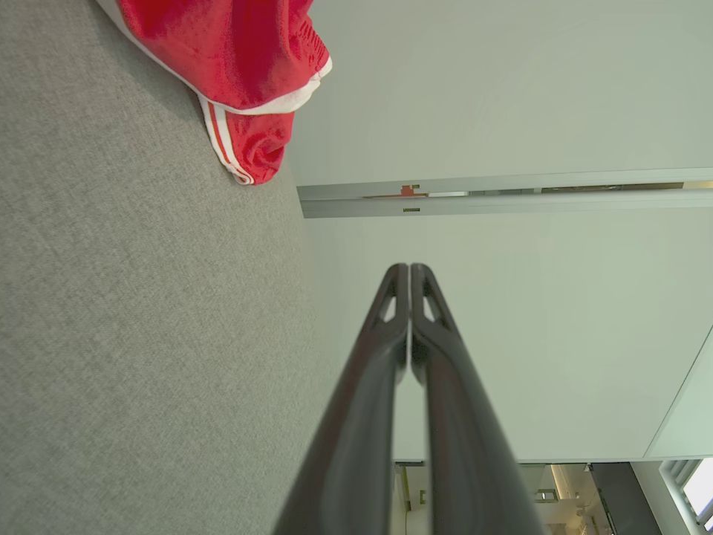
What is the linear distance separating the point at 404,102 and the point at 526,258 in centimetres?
42.8

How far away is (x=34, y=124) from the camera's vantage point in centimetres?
14.6

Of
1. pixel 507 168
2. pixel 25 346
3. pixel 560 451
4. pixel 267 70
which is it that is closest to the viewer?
pixel 25 346

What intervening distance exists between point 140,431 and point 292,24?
227 millimetres

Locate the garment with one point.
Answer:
[241,67]

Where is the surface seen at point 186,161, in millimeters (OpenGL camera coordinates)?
(-102, 65, -229)

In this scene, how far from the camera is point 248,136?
10.80 inches

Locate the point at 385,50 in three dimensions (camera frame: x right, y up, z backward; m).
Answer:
(0.050, 0.367, -0.592)

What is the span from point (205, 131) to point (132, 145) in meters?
0.064

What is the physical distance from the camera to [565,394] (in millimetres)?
1006

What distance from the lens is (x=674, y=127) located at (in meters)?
0.572

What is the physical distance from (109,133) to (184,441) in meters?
0.173

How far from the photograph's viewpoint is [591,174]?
647 millimetres

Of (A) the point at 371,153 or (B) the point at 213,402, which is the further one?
(A) the point at 371,153

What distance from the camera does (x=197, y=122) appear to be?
9.40 inches

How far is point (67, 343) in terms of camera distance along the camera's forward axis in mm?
161

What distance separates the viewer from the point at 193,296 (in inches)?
9.21

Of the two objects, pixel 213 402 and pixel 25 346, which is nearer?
pixel 25 346
